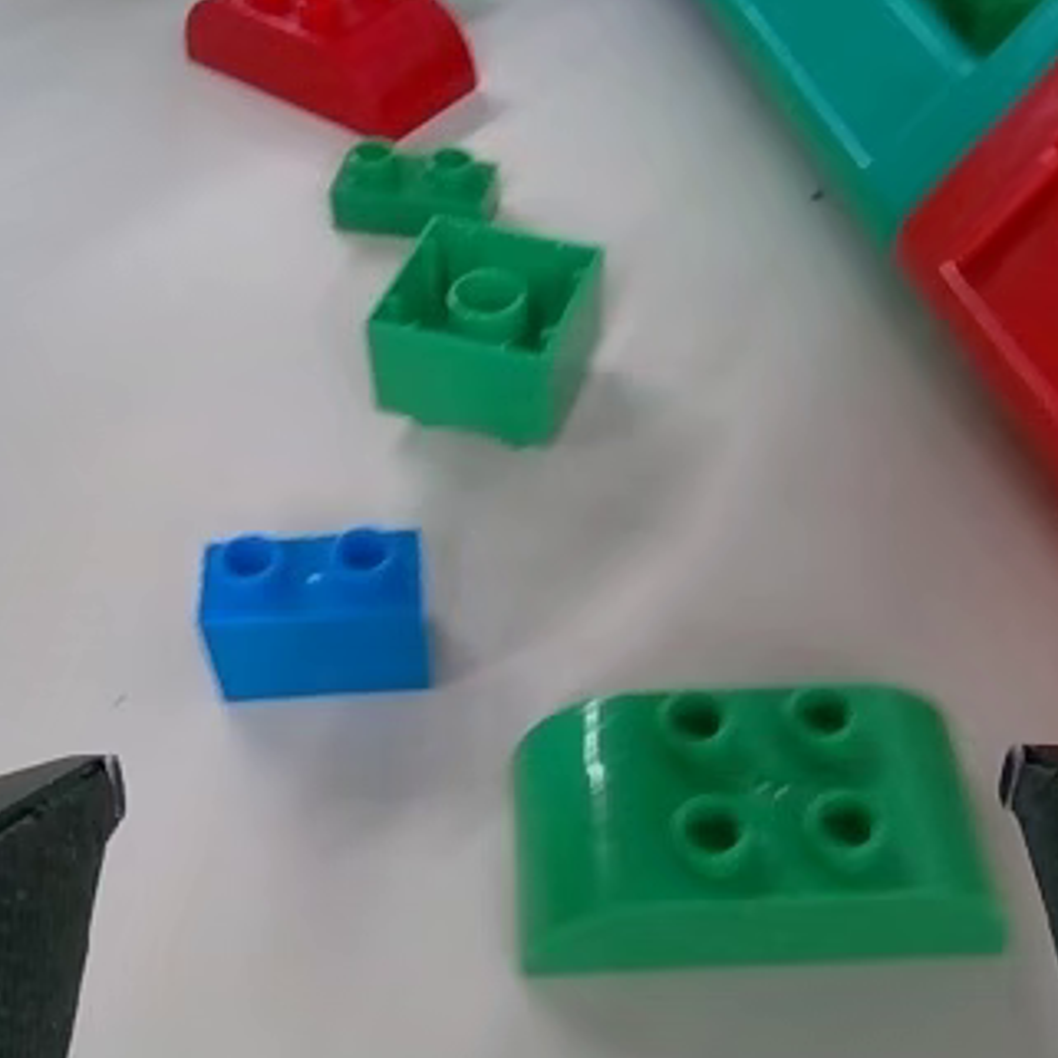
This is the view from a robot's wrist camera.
distance from the small blue brick near column 321, row 611 to the green curved-top brick near column 759, row 825 is roughly 6.8 centimeters
In reality, the small blue brick near column 321, row 611 is 3.2 centimeters wide.
From the look of it, the green curved-top brick near column 759, row 825 is 16.2 centimeters from the camera.
The estimated length of the green curved-top brick near column 759, row 825 is 5.9 centimeters.
